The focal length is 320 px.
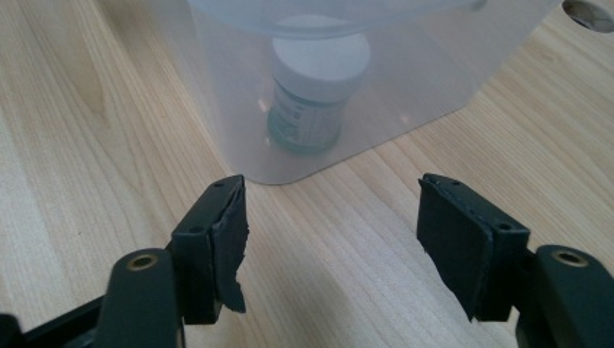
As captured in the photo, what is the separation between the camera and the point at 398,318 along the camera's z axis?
0.439 feet

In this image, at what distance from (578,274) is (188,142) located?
156 mm

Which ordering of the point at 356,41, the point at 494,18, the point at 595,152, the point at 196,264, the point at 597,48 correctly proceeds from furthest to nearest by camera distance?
the point at 597,48 → the point at 595,152 → the point at 494,18 → the point at 356,41 → the point at 196,264

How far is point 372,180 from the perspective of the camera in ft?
0.55

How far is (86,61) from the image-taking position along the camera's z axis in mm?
178

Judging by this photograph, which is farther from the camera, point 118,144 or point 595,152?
point 595,152

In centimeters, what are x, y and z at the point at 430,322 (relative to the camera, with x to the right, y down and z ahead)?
(5.4, 6.4, 13.5)

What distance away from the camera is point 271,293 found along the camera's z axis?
13.2cm

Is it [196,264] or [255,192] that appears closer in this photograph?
[196,264]

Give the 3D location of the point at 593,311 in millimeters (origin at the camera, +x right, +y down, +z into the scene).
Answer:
(46, 22, 51)

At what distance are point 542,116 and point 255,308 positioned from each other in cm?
21.7

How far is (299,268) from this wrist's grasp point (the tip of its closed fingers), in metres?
0.04

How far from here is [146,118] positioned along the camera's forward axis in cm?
16.5

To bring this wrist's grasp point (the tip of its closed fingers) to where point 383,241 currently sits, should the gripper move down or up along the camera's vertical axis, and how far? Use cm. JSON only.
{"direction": "down", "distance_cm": 2.5}

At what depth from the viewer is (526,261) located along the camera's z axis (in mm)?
69

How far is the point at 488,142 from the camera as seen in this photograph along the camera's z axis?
0.19 meters

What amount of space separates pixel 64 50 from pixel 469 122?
9.68 inches

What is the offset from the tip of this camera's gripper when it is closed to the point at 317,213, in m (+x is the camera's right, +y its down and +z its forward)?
(-0.003, 0.013, 0.040)

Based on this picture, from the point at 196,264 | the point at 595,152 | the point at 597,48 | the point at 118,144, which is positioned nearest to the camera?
the point at 196,264

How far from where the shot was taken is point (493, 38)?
14.1 centimetres

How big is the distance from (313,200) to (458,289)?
3.33 inches

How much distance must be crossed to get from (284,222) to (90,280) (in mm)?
82

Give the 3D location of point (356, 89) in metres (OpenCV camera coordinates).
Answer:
(0.019, -0.033, 0.121)

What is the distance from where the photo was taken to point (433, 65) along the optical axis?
0.14 metres

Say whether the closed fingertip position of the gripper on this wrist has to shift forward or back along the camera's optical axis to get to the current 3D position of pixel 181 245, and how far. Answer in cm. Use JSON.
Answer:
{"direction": "back", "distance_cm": 4.6}

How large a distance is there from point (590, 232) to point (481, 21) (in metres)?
0.13

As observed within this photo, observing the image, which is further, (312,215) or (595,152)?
(595,152)
